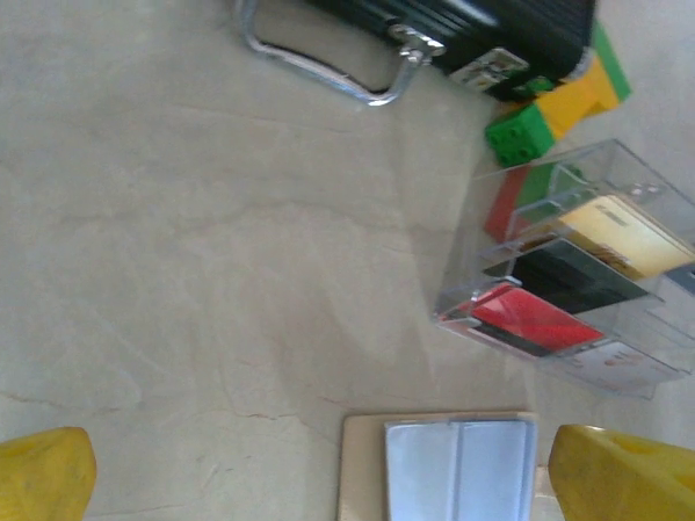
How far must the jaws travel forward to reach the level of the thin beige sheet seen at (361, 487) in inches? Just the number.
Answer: 4.7
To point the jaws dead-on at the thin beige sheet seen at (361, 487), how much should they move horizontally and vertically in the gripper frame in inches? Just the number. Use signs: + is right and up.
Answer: [+1.0, -6.1]
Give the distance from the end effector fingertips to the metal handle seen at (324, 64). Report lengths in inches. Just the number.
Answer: 8.7
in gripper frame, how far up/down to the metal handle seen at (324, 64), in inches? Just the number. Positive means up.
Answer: +2.7
